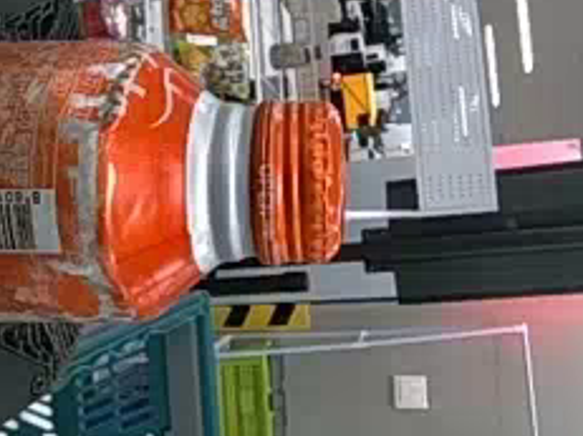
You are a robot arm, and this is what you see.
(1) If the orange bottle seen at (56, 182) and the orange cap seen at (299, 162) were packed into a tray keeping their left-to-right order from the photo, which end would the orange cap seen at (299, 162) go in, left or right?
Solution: right
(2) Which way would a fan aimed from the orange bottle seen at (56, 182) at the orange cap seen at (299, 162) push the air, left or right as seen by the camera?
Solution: right
